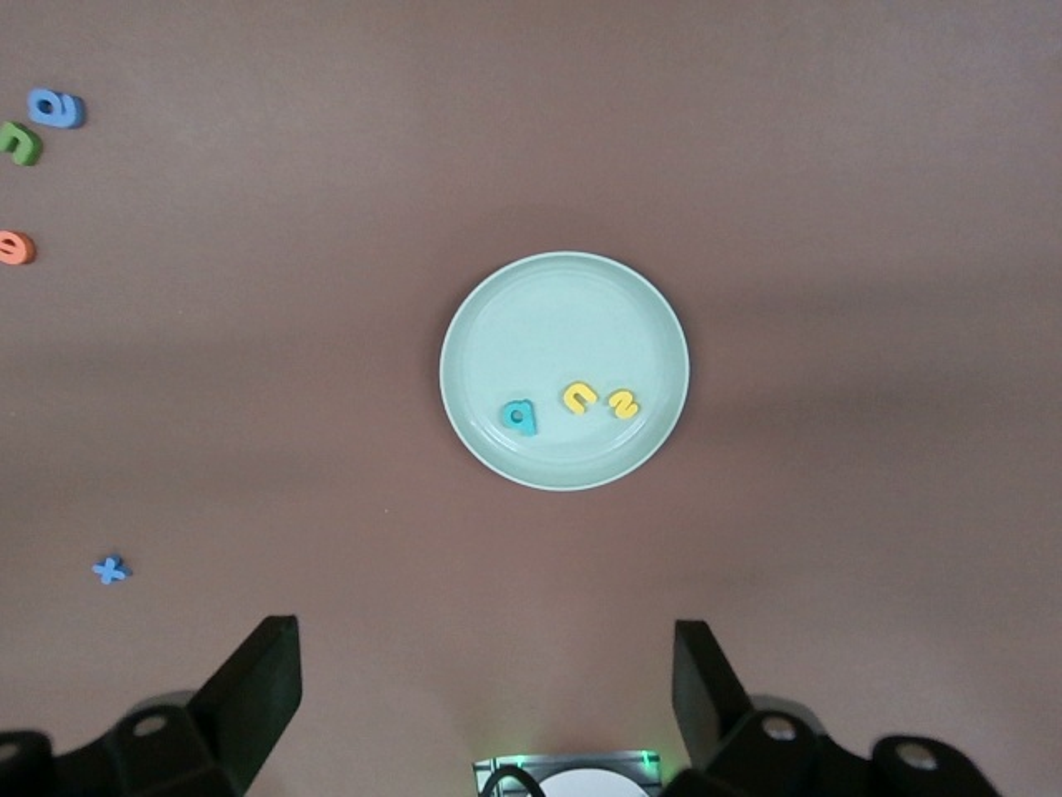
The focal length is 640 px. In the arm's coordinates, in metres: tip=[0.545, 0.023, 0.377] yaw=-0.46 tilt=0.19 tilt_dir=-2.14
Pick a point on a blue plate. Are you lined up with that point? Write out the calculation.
Blue plate: at (566, 356)
Spot straight below the gripper: (526, 335)
Error right in the picture ≈ 0.033 m
Error up in the picture ≈ -0.017 m
Picture right, in the arm's axes = (cos(yaw), sin(yaw)) = (cos(-0.46), sin(-0.46)) = (0.896, -0.444)
Picture up, in the arm's axes = (-sin(yaw), cos(yaw)) = (0.444, 0.896)
Move = error right × picture right + error up × picture up = 0.033 × (0.896, -0.444) + (-0.017) × (0.444, 0.896) = (0.022, -0.030) m
New position = tip + move = (0.545, 0.023) + (0.022, -0.030) = (0.567, -0.007) m
Distance to move = √(0.022² + (-0.030)²) = 0.037 m
Lined up (within 0.02 m)? 0.037 ≥ 0.02, so no
